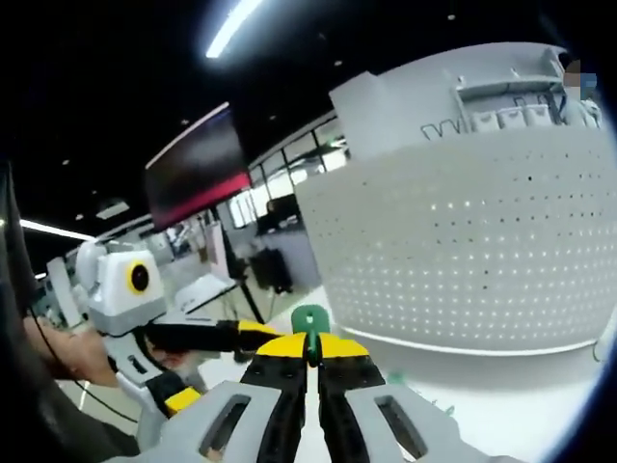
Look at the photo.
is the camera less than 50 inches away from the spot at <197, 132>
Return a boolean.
True
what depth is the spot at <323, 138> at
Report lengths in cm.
~370.5 centimetres.
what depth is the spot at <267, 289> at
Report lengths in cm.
~279.3 centimetres.
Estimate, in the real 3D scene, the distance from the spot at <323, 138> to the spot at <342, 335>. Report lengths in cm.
~393.4 centimetres.
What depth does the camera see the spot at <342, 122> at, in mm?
~2621 millimetres.
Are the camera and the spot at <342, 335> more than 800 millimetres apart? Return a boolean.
False
